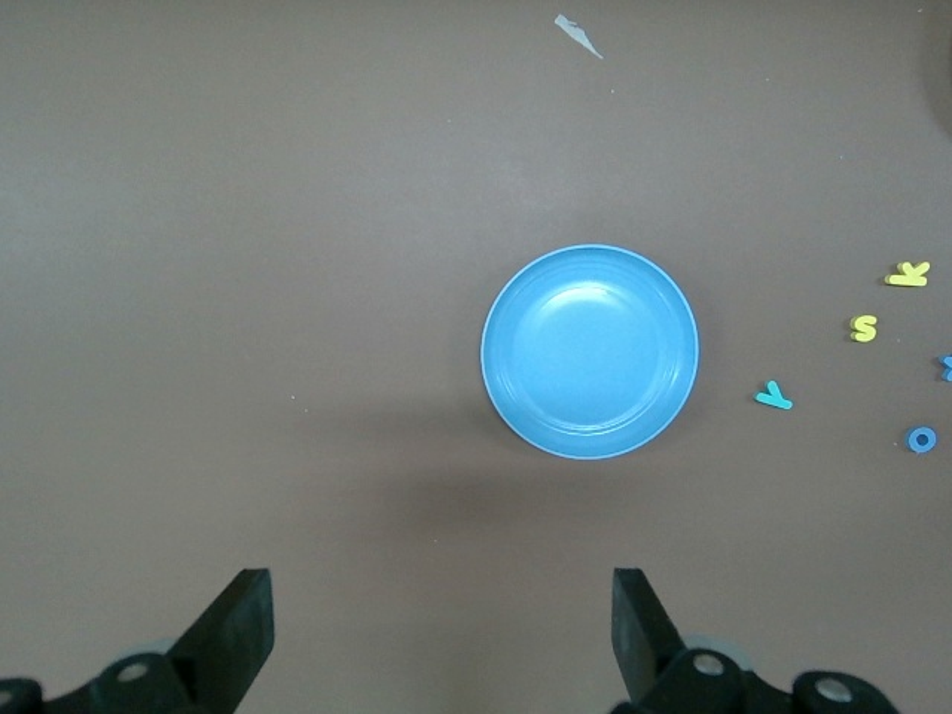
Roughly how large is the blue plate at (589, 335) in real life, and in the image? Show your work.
Actual size: about 19.5 cm
Edge pixels: (482, 352), (698, 352)
Size in pixels = 698 - 482 = 216 px
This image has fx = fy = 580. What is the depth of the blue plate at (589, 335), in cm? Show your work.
Depth = focal length * actual size / size in pixels = 580 * 19.5 / 216 = 52.4 cm
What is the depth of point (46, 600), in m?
0.611
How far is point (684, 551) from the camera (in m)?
0.572
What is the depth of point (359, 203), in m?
0.539
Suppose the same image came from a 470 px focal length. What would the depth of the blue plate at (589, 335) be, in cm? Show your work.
Depth = focal length * actual size / size in pixels = 470 * 19.5 / 216 = 42.4 cm
